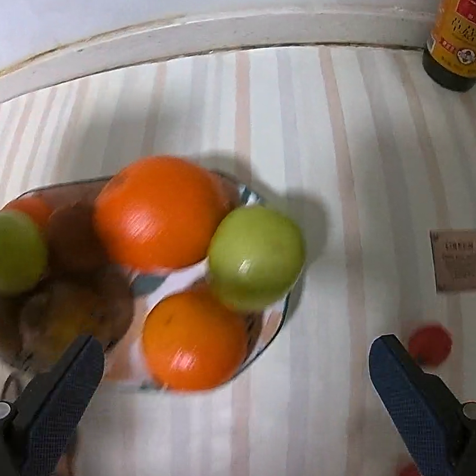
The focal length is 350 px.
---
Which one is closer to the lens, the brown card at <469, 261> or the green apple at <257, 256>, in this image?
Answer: The green apple
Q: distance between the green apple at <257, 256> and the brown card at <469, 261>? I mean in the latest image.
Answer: 178 mm
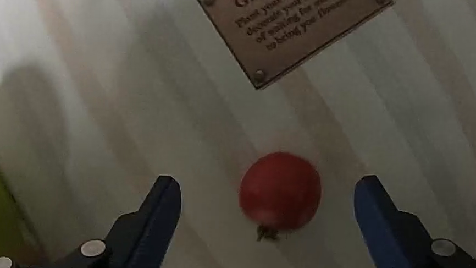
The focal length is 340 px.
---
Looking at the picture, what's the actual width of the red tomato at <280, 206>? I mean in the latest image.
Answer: 33 mm
